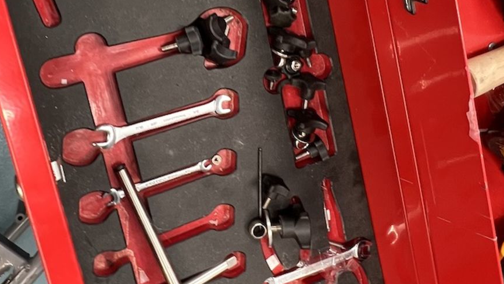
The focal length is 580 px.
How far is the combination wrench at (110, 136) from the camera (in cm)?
66.4
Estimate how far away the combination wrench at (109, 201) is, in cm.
69.6
